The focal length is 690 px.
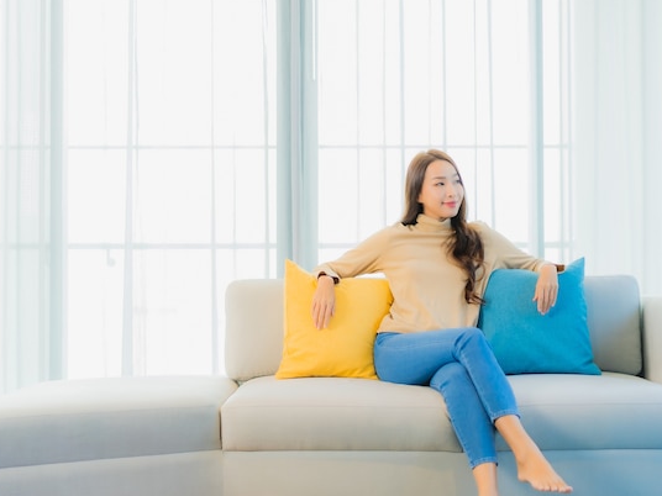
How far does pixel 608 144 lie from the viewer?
338cm

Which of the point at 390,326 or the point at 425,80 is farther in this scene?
the point at 425,80

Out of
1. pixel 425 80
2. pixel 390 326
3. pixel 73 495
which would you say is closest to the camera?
pixel 73 495

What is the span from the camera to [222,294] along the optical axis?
3459 millimetres

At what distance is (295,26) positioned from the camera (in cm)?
341

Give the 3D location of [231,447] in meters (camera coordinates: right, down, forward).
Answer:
(-0.31, 0.62, 2.17)

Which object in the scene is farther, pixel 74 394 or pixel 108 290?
pixel 108 290

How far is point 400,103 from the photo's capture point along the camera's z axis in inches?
135

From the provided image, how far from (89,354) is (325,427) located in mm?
1764

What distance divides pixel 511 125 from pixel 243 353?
180 cm

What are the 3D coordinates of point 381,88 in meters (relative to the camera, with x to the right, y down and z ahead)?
(0.25, -0.80, 3.44)

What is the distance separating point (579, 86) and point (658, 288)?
1.07m

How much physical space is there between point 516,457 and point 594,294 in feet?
3.08

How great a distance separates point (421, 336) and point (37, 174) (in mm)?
2161

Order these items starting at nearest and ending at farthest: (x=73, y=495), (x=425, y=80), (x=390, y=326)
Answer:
(x=73, y=495)
(x=390, y=326)
(x=425, y=80)

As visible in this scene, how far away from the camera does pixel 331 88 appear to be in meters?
3.45

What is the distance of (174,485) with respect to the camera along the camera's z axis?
7.03ft

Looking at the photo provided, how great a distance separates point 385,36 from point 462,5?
415mm

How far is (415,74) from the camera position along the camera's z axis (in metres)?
3.44

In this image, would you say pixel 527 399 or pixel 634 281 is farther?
pixel 634 281

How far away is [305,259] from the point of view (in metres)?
3.40

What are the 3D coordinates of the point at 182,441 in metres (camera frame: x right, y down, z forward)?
(-0.46, 0.60, 2.16)

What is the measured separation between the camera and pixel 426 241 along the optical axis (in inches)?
106
